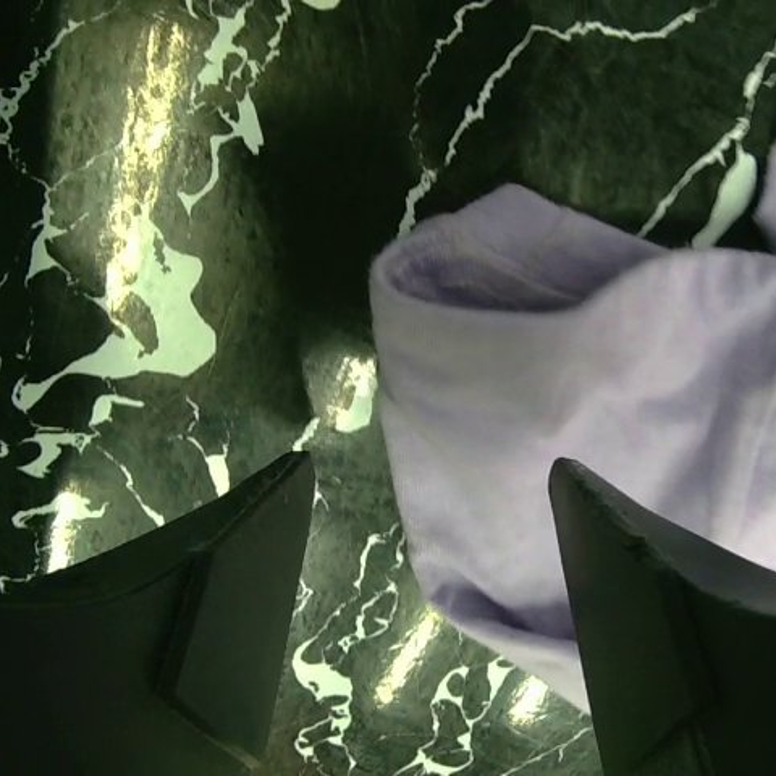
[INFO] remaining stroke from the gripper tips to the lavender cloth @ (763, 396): 0.5 inches
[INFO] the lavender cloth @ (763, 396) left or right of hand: right
